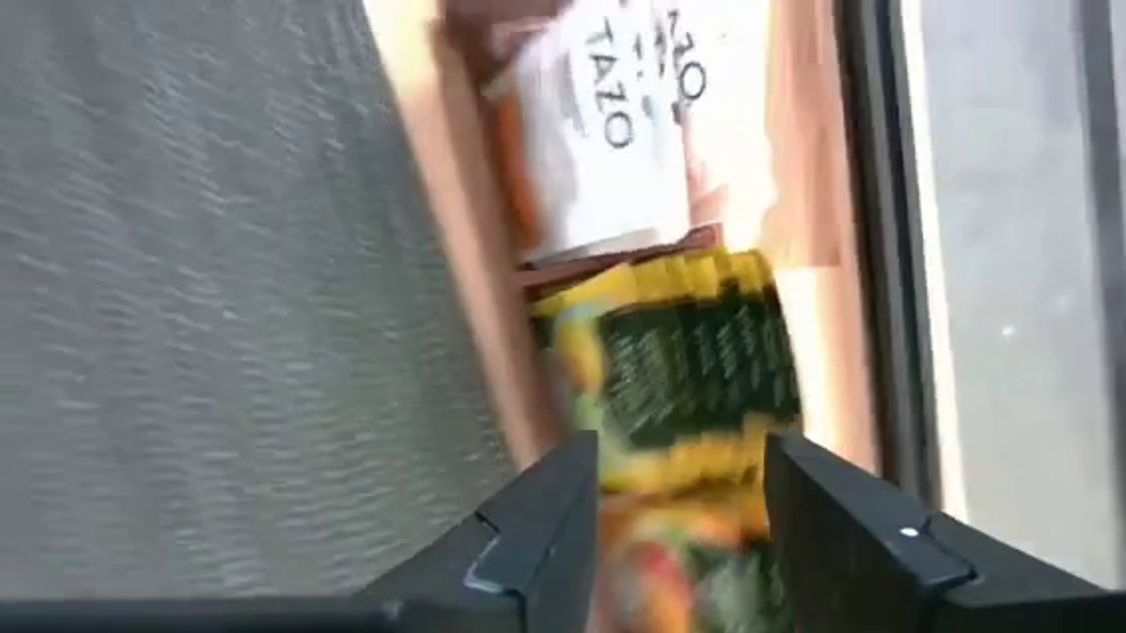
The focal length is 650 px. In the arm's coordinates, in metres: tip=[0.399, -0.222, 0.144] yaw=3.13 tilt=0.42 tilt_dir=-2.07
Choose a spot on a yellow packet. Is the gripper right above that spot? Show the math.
Yellow packet: at (685, 389)
Spot straight below the gripper: (607, 417)
Offset right in the image ≈ 0.020 m
Offset up in the image ≈ 0.009 m
Image right, in the arm's axes = (cos(yaw), sin(yaw)) = (cos(3.13), sin(3.13)) = (-1.000, 0.012)
Image up, in the arm's axes = (-sin(yaw), cos(yaw)) = (-0.012, -1.000)
Move = offset right * image right + offset up * image up = 0.020 * (-1.000, 0.012) + 0.009 * (-0.012, -1.000) = (-0.020, -0.009) m
New position = tip + move = (0.399, -0.222) + (-0.020, -0.009) = (0.379, -0.231) m
Distance to move = sqrt((-0.020)^2 + (-0.009)^2) = 0.022 m
Lined up (within 0.02 m)? 0.022 >= 0.02, so no
